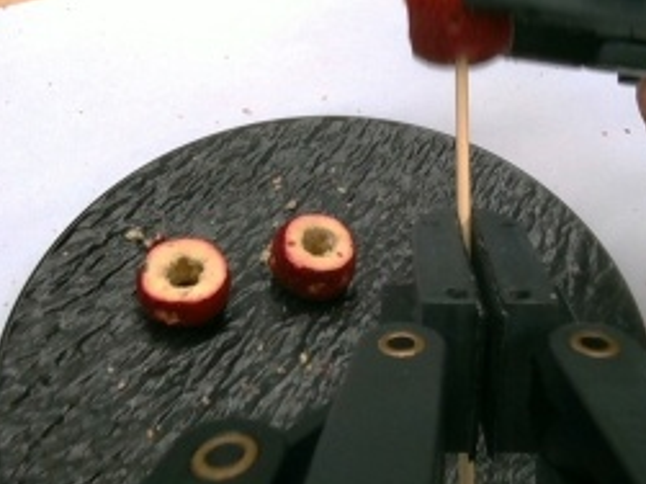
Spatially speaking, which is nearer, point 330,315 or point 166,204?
point 330,315

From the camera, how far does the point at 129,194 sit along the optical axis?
22.5 cm

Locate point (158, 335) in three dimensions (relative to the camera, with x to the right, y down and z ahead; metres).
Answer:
(-0.053, 0.031, 0.195)

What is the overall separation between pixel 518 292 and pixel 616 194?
0.722 feet

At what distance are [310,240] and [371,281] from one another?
29 mm

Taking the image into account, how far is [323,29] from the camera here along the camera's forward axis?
1.145 ft

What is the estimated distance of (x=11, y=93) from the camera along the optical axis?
297 millimetres

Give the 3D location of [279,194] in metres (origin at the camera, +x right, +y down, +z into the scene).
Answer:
(-0.017, -0.020, 0.237)

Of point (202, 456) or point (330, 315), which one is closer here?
point (202, 456)

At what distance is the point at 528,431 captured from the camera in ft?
0.250

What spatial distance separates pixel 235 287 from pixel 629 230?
179 millimetres

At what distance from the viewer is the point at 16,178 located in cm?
25.9

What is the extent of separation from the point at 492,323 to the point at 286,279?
127 mm

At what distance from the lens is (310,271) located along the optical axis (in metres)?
0.195

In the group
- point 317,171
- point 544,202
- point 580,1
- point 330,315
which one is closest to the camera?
point 580,1

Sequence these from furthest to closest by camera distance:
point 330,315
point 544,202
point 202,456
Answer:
1. point 544,202
2. point 330,315
3. point 202,456

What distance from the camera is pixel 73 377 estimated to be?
0.180m

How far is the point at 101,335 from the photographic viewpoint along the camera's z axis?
0.191 m

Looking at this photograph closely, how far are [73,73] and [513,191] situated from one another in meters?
0.234

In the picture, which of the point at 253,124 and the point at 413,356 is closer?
the point at 413,356

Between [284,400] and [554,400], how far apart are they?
5.02 inches

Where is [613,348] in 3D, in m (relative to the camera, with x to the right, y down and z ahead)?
(0.036, 0.013, 0.066)

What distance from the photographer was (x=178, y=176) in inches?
9.19
